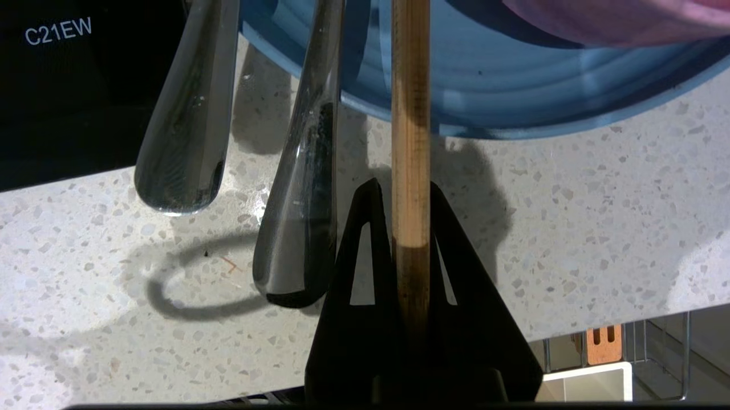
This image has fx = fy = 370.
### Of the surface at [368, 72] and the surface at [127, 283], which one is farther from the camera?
The surface at [127, 283] lies farther out.

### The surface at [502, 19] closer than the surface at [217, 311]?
Yes

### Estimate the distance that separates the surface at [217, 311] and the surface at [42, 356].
Estimated: 7.6 cm.

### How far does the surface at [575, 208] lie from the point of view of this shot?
It's 13.4 cm away.

